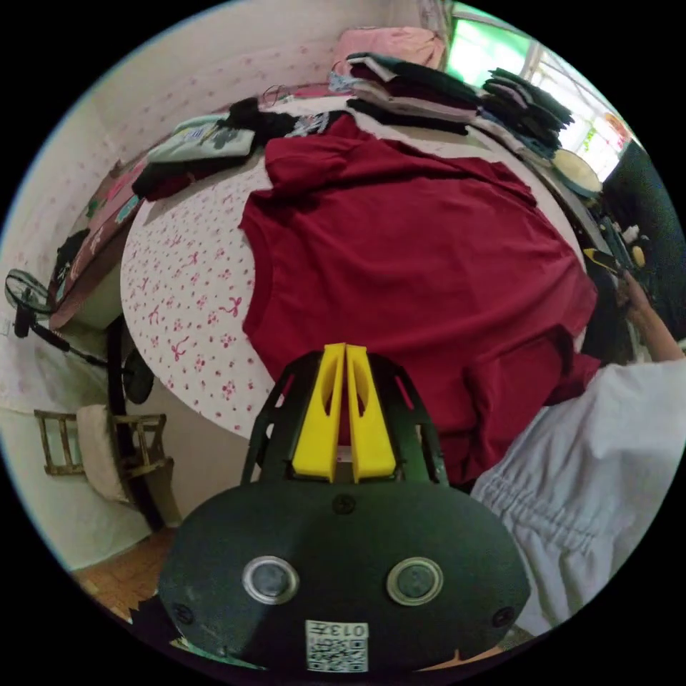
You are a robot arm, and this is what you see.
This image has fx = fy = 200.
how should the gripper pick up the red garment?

pinch it gently by an edge and lift slowly so the fabric doesn't snag or bunch up.

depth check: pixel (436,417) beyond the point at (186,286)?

No.

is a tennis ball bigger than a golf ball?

yes, a tennis ball is noticeably bigger than a golf ball.

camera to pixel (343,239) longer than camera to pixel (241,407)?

Yes.

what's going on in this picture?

a gripper with yellow fingers is held over a dark red garment spread on a white surface with a pink pattern, with piles of folded clothes behind it and a person at the right edge.

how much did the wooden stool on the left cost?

can't tell from a photo.

